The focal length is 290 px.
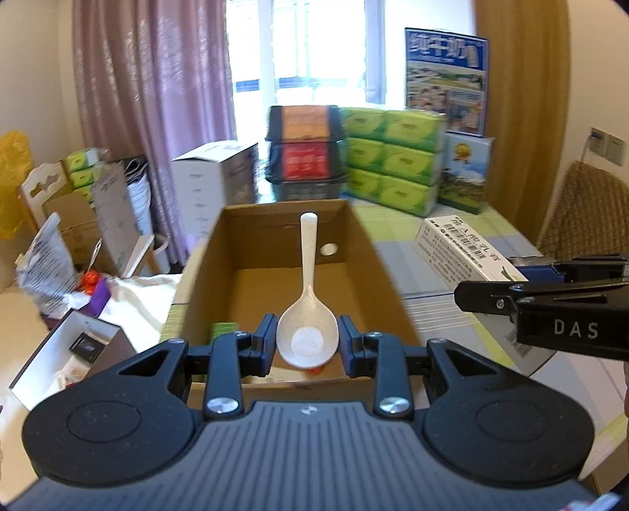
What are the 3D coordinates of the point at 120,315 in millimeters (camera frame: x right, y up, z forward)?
(-609, -210, 790)

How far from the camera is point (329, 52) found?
4.799 feet

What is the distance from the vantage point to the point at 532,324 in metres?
0.087

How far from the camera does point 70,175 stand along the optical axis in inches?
40.34

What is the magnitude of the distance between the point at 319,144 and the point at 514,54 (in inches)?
29.11

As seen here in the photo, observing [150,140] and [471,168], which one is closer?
[471,168]

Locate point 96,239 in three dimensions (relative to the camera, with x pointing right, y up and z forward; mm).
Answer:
(-809, 41, 908)

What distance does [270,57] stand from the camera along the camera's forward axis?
4.704ft

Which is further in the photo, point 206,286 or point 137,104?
point 137,104

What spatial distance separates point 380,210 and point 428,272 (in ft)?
0.861

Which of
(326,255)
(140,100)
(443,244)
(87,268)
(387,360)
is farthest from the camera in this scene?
(140,100)

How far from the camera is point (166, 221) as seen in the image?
1.614 m

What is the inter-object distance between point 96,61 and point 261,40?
1.023m

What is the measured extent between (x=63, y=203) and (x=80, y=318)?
488mm

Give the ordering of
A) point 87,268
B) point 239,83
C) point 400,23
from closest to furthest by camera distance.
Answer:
point 87,268 < point 400,23 < point 239,83

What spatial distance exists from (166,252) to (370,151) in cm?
144.3

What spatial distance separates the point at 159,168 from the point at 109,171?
45.0 centimetres

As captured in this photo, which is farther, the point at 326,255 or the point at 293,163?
the point at 293,163

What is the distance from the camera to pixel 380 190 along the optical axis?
2.400 feet

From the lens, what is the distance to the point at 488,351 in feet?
1.149

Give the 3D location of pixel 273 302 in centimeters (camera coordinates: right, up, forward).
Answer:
(-5.6, -8.3, 45.9)

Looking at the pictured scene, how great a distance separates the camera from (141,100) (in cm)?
126.5

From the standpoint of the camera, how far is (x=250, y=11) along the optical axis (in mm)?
1275
